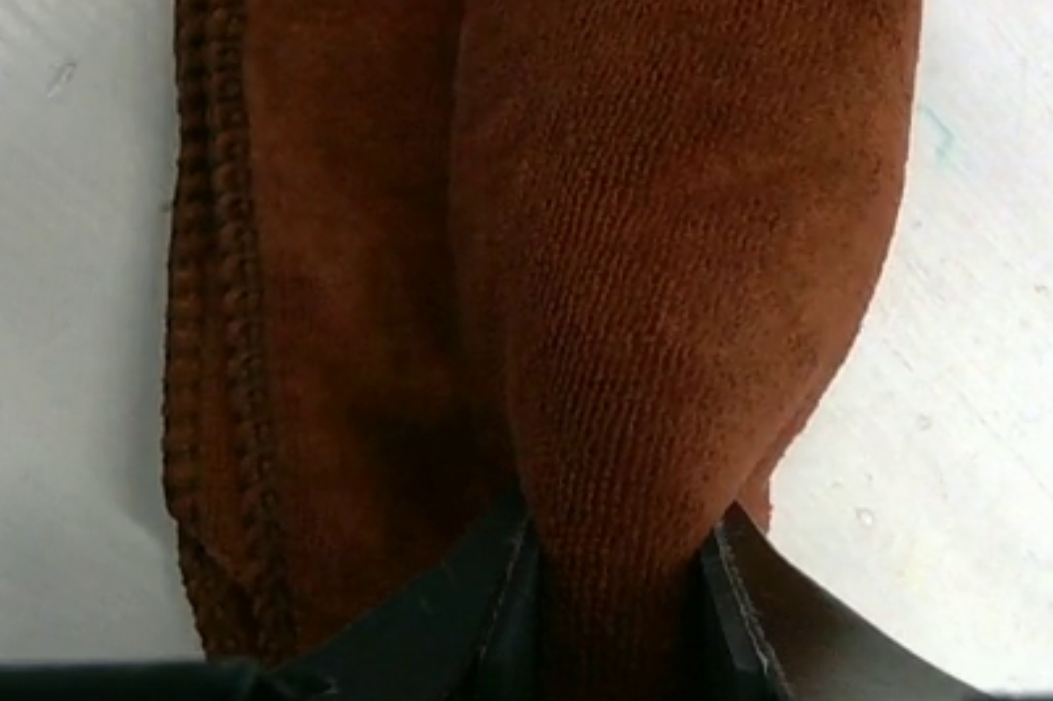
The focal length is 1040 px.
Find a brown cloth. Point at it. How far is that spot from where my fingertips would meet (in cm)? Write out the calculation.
Where the fingertips would meet: at (620, 497), depth ≈ 14.9 cm
Brown cloth: at (547, 101), depth ≈ 12.7 cm
Ahead = object depth - fingertip depth = 12.7 - 14.9 = -2.2 cm
Right of the fingertips ≈ -0.9 cm
Down from the fingertips ≈ -5.1 cm
Total distance = √(ahead² + right² + down²) = √((-2.2)² + (-0.9)² + (-5.1)²) = 5.6 cm
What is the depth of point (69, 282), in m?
0.149
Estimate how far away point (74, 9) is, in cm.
15.2
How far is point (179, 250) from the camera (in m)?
0.151
